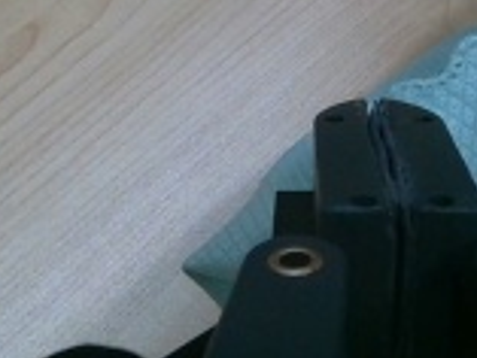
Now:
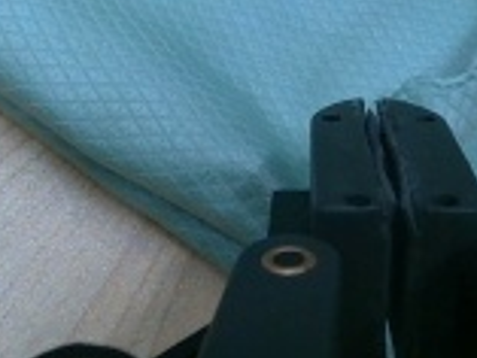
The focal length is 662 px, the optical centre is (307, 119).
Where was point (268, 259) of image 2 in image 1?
on the gripper
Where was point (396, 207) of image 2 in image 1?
on the gripper
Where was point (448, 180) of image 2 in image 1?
on the gripper
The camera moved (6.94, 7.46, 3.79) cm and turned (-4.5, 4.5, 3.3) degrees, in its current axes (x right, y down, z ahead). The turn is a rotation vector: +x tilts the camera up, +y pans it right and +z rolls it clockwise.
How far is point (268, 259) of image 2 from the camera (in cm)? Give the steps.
Same point in image 1: it moves with the camera, so can't triangulate
Depth ≈ 7.0 cm
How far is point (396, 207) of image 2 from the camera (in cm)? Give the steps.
Same point in image 1: it moves with the camera, so can't triangulate
Depth ≈ 8.1 cm
